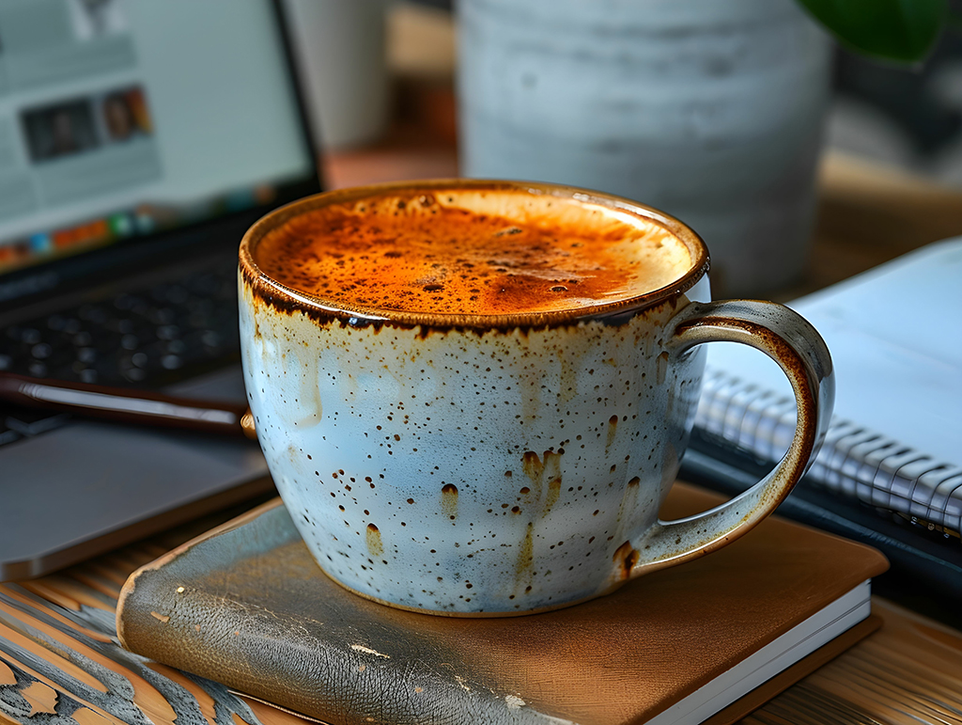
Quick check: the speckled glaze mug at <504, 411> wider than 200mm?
No.
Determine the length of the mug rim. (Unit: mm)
Approx. 98mm.
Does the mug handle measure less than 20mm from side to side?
No.
